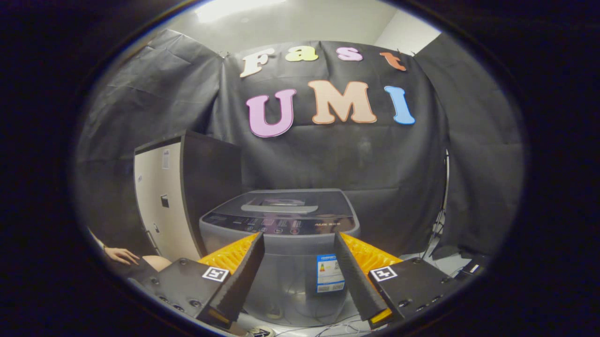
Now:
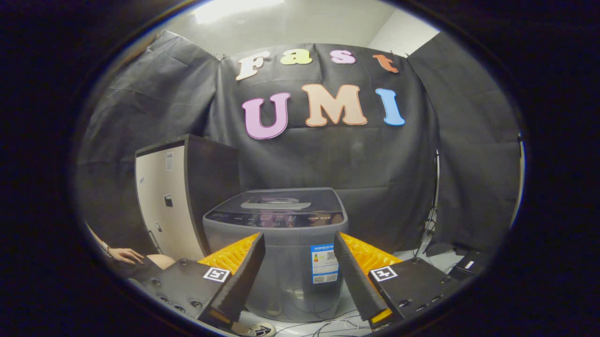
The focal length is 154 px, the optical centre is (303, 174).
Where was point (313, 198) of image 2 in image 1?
[320, 200]
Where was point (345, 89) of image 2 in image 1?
[353, 86]
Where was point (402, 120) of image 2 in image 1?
[412, 119]
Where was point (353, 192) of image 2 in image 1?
[361, 193]
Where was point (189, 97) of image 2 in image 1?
[192, 94]
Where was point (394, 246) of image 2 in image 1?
[401, 249]
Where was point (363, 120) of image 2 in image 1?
[373, 118]
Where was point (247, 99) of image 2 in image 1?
[251, 96]
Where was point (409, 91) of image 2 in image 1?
[418, 89]
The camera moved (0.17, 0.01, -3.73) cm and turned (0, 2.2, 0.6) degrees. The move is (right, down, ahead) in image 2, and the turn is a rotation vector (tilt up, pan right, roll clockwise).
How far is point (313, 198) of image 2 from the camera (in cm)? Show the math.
Same point in image 1: (320, 200)
Lens distortion: small
Without the rotation = (320, 200) rotated by (0, -2.2, -0.6) degrees = (314, 200)
Disparity in y = 200 - 198 = 2 px, too small to triangulate
Depth ≈ 47.7 cm
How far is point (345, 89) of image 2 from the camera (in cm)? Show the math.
Same point in image 1: (353, 86)
Lens distortion: too large to triangulate
Depth ≈ 70.6 cm
